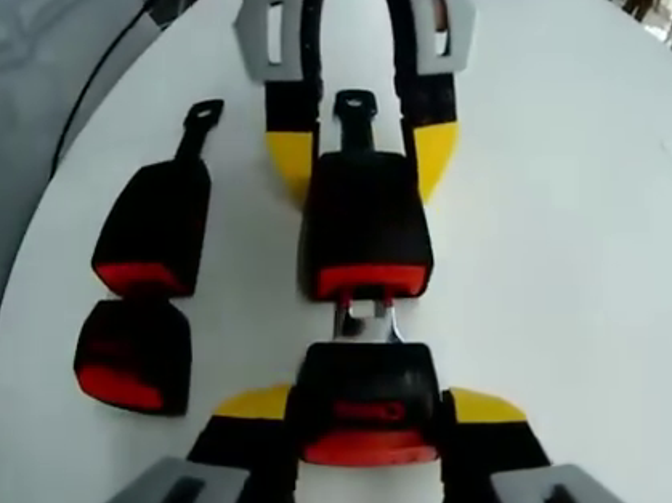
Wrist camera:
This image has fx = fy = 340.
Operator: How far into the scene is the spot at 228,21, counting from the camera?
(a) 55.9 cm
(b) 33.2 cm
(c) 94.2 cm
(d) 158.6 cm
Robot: (b)
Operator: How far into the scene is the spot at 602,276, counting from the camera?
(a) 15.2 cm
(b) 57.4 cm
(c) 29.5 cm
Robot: (a)
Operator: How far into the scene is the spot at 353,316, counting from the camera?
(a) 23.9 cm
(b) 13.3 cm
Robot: (b)
